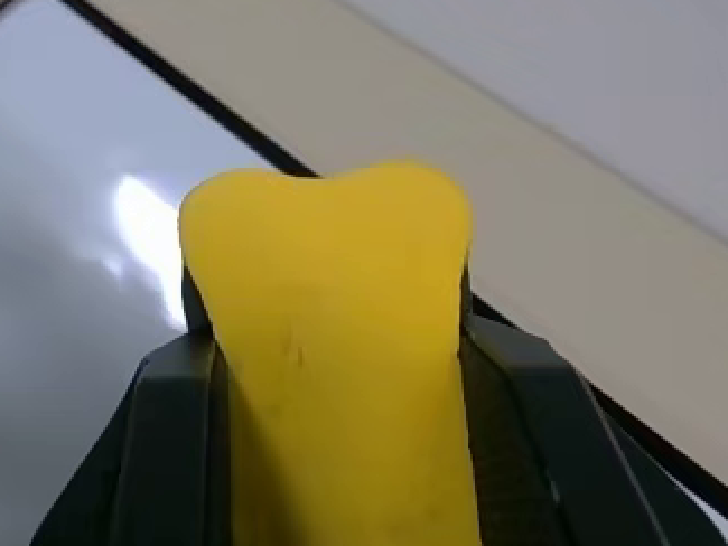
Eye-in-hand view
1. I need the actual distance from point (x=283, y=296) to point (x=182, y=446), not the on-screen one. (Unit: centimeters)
2.8 cm.
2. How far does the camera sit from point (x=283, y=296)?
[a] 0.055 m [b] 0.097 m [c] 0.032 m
b
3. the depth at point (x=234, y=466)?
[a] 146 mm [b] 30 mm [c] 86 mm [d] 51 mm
c
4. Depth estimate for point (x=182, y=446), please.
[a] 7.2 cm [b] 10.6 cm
a
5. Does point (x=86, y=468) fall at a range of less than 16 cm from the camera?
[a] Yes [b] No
a
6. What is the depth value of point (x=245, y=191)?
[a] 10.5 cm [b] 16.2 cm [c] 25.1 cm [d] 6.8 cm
a
